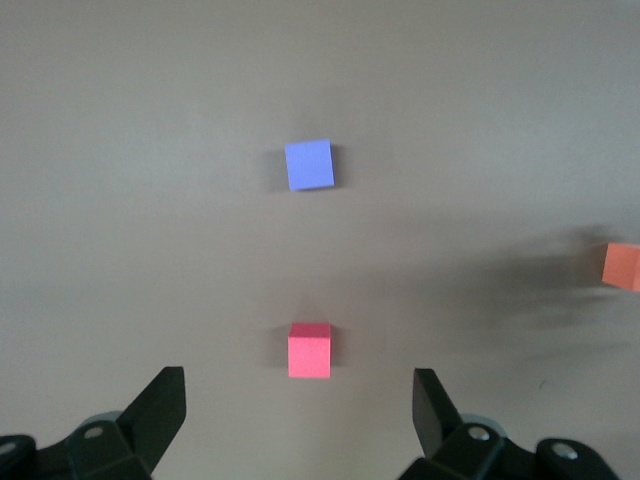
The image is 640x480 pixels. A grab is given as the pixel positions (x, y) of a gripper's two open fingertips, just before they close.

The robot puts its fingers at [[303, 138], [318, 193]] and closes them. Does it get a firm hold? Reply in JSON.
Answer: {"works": true}

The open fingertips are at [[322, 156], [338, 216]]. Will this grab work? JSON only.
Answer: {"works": false, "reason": "finger_hits_object"}

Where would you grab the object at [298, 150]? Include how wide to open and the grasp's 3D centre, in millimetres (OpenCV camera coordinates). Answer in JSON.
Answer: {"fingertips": [[282, 169], [338, 163]], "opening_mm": 80, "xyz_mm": [-18, -110, 547]}

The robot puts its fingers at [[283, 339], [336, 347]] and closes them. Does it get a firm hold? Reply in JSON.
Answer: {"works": true}

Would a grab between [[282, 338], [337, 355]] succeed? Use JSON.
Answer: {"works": true}

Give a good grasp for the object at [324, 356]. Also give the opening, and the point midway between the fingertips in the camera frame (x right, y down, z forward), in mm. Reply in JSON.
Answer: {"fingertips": [[284, 347], [335, 349]], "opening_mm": 78, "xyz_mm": [-20, 158, 588]}

